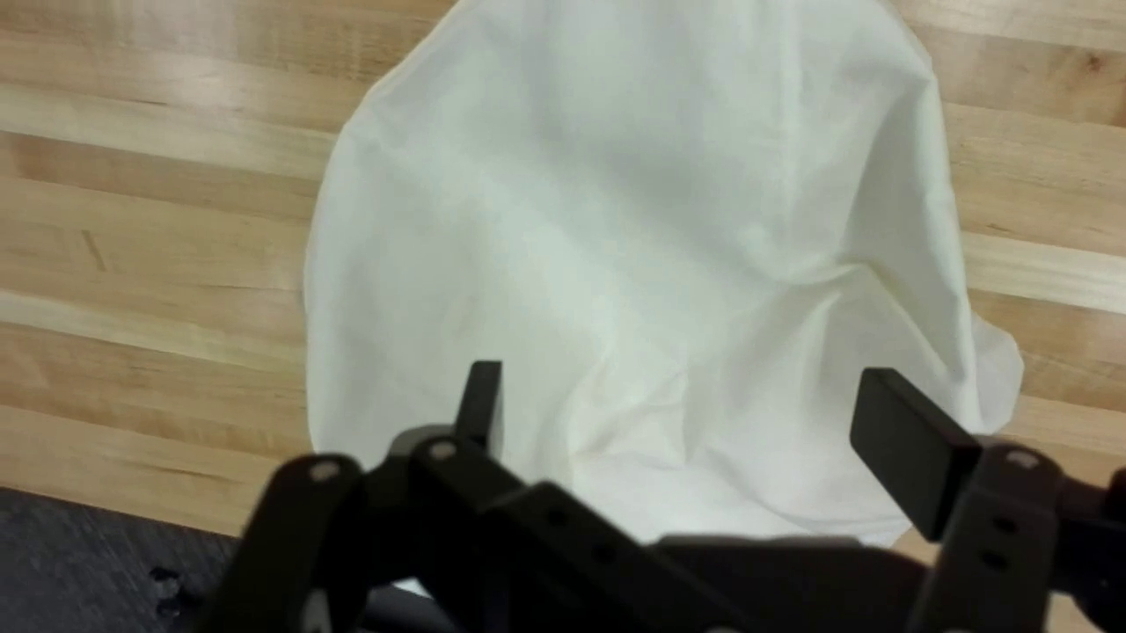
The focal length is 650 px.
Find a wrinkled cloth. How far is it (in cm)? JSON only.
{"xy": [633, 221], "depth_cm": 26.7}
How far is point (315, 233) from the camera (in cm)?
26.4
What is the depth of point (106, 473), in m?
0.48
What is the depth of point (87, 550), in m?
2.20
